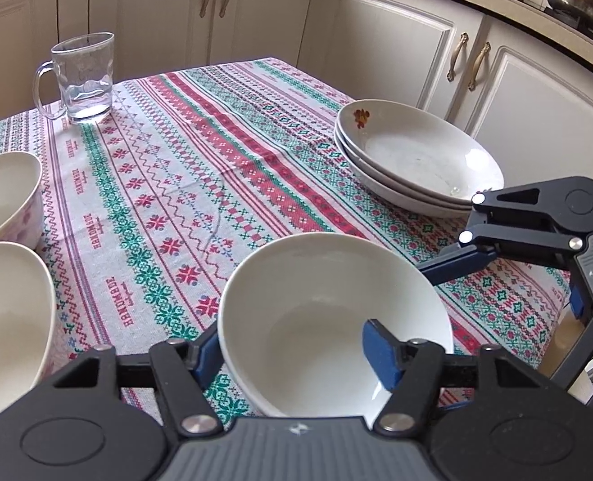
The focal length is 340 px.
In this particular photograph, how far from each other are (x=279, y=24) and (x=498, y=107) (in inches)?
30.17

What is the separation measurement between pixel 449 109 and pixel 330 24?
0.519 m

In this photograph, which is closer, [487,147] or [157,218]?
[157,218]

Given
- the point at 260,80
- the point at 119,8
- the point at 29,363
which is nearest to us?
the point at 29,363

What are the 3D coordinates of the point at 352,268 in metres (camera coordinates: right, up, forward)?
(0.030, -0.015, 0.179)

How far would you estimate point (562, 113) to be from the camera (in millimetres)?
552

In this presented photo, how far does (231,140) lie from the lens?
0.335 metres

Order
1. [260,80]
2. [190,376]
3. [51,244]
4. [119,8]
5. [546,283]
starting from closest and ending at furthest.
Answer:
[190,376] < [51,244] < [546,283] < [260,80] < [119,8]

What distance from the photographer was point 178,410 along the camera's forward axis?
0.063m

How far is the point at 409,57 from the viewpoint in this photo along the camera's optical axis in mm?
812

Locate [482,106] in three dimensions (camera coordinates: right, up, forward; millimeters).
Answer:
(478, 347, 719)

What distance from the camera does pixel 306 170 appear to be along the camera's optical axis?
1.033 ft

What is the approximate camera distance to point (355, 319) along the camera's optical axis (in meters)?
0.177

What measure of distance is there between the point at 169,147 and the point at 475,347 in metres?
0.322

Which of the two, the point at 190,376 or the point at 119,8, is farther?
the point at 119,8

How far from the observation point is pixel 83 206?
235 millimetres

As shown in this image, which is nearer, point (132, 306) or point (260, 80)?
point (132, 306)

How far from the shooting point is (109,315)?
17.9cm

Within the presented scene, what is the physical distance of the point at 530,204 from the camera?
0.488ft

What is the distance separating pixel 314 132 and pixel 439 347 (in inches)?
12.52

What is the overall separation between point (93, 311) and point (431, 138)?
0.384 meters

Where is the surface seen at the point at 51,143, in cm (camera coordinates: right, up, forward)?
(-27.4, 11.0, 29.0)

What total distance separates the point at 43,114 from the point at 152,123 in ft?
0.588
